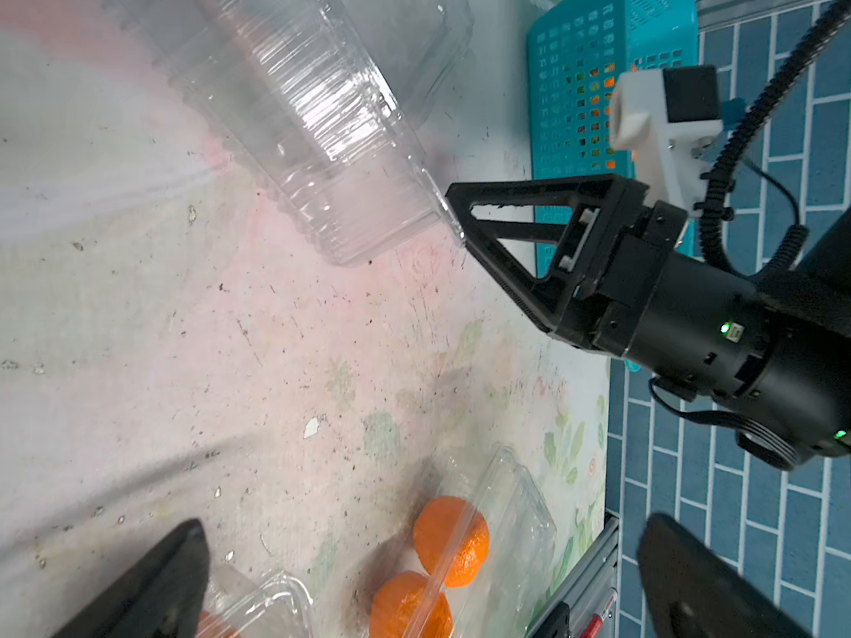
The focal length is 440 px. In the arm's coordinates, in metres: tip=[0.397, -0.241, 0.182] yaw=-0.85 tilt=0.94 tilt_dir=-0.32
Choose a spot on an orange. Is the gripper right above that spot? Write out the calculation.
Orange: at (440, 518)
Going straight down, the gripper lands at: (148, 376)
Offset right in the picture: about 0.182 m
Offset up in the picture: about -0.135 m
Picture right, in the arm's axes = (cos(yaw), sin(yaw)) = (cos(-0.85), sin(-0.85)) = (0.660, -0.751)
Picture up, in the arm's axes = (-sin(yaw), cos(yaw)) = (0.751, 0.660)
Move = offset right * picture right + offset up * picture up = 0.182 * (0.660, -0.751) + (-0.135) * (0.751, 0.660) = (0.019, -0.226) m
Goal = tip + move = (0.397, -0.241) + (0.019, -0.226) = (0.416, -0.467) m
Distance to move = sqrt(0.019^2 + (-0.226)^2) = 0.227 m
Lined up (within 0.02 m)? 0.227 >= 0.02, so no
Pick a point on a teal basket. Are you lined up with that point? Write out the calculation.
Teal basket: at (624, 23)
Going straight down, the gripper lands at: (148, 376)
Offset right in the picture: about 0.316 m
Offset up in the picture: about 0.225 m
Picture right, in the arm's axes = (cos(yaw), sin(yaw)) = (cos(-0.85), sin(-0.85)) = (0.660, -0.751)
Picture up, in the arm's axes = (-sin(yaw), cos(yaw)) = (0.751, 0.660)
Move = offset right * picture right + offset up * picture up = 0.316 * (0.660, -0.751) + 0.225 * (0.751, 0.660) = (0.378, -0.089) m
Goal = tip + move = (0.397, -0.241) + (0.378, -0.089) = (0.775, -0.330) m
Distance to move = sqrt(0.378^2 + (-0.089)^2) = 0.388 m
Lined up (within 0.02 m)? 0.388 >= 0.02, so no
